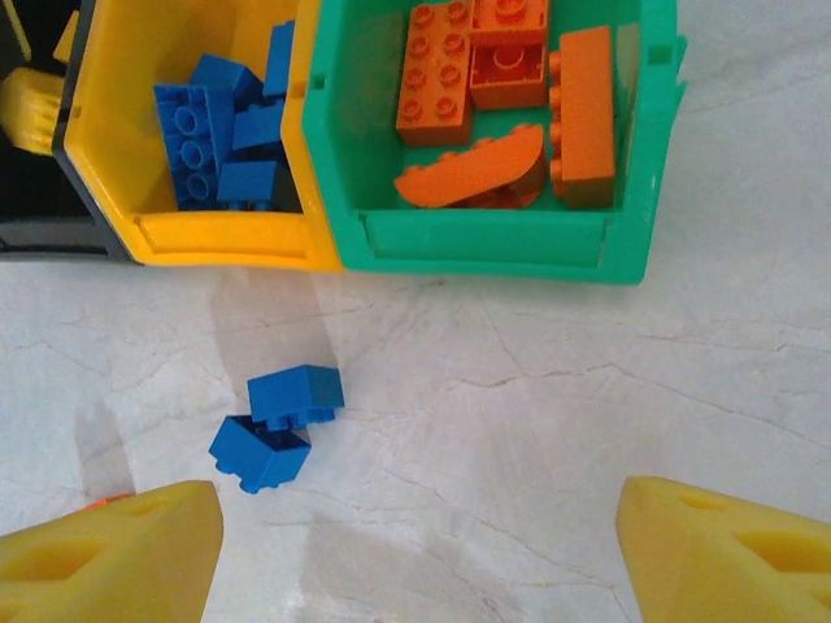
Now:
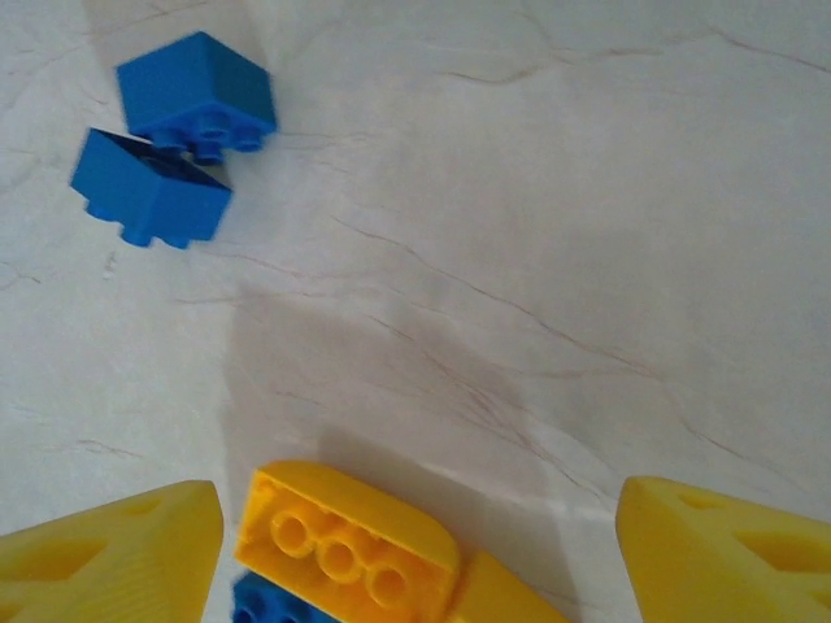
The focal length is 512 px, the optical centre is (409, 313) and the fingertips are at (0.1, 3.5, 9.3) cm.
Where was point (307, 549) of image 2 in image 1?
out of view
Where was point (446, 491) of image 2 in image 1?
out of view
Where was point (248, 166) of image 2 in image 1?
[322, 429]
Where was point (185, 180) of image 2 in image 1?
[286, 448]
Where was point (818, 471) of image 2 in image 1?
out of view
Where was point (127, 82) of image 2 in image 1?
[254, 389]
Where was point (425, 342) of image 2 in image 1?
[449, 559]
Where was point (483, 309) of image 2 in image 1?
[488, 536]
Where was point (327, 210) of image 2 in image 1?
[378, 463]
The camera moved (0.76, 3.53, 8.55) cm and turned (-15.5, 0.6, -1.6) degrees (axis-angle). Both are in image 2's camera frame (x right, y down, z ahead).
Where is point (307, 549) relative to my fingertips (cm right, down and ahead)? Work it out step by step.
Same point in image 1: out of view, so can't triangulate
Estimated depth ≈ 14.8 cm
Right of the camera = (x − centre x) × depth ÷ focal length = (307 − 409) × 14.8 ÷ 512 = -2.9 cm
Down from the camera = (y − centre y) × depth ÷ focal length = (549 − 313) × 14.8 ÷ 512 = 6.8 cm
From the fingertips = (right, down, depth) − fingertips = (-2.9, 6.8, 14.8) − (0.1, 3.5, 9.3) = (-3.0, 3.3, 5.5) cm
Between the fingers? no
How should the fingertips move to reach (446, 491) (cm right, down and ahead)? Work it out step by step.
Same point in image 1: out of view, so can't triangulate
Estimated depth ≈ 15.5 cm
Right of the camera = (x − centre x) × depth ÷ focal length = (446 − 409) × 15.5 ÷ 512 = 1.1 cm
Down from the camera = (y − centre y) × depth ÷ focal length = (491 − 313) × 15.5 ÷ 512 = 5.4 cm
From the fingertips = (right, down, depth) − fingertips = (1.1, 5.4, 15.5) − (0.1, 3.5, 9.3) = (1.0, 1.9, 6.2) cm
Between the fingers? no
